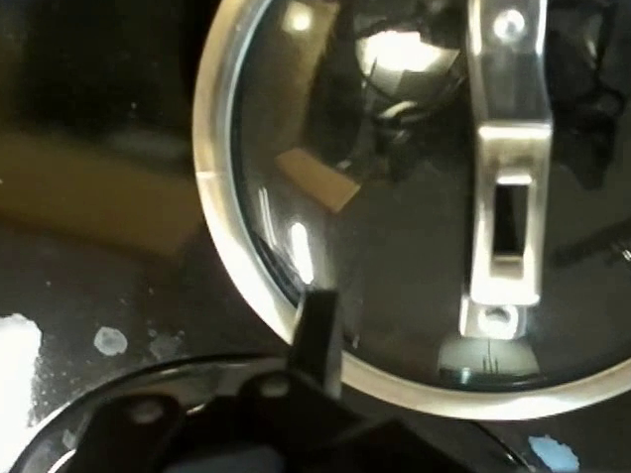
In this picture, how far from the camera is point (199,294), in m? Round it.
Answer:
Roughly 0.25 m.
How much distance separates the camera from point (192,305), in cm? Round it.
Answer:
25 cm or so.
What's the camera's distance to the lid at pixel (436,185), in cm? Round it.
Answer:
The camera is 22 cm from the lid at pixel (436,185).
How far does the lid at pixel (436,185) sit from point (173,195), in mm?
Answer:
approx 82 mm
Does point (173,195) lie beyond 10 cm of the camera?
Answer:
Yes.
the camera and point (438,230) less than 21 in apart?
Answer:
Yes.
